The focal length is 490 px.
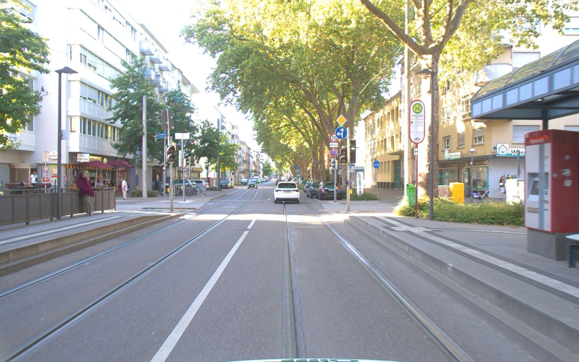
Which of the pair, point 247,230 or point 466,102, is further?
point 466,102

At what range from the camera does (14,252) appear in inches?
330

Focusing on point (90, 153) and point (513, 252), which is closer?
point (513, 252)

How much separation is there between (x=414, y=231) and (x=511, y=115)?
12.3 feet

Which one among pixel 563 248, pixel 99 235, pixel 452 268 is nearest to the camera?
pixel 452 268

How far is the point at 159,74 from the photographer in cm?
6238

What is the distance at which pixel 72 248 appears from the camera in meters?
10.3

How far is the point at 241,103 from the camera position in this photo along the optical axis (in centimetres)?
4323

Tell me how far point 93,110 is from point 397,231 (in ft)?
119

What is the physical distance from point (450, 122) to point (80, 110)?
33.0 meters

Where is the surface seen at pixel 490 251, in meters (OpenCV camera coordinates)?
(3.38, 1.20, 8.39)

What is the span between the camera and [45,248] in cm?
949

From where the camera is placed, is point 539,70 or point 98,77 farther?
point 98,77

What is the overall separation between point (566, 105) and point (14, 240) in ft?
35.5

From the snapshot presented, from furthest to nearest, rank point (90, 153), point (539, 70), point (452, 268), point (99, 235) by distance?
point (90, 153)
point (99, 235)
point (452, 268)
point (539, 70)

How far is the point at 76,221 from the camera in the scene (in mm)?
15220

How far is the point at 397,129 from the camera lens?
67201mm

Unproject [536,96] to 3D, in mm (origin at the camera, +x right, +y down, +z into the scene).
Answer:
(3238, -1041, 6520)

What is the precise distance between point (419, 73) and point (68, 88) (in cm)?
3165

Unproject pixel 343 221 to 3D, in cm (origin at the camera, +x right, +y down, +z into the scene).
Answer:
(182, 154, 1795)

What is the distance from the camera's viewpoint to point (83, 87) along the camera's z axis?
39013 millimetres

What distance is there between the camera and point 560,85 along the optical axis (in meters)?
5.96

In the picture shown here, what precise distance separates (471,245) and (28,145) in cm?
3634
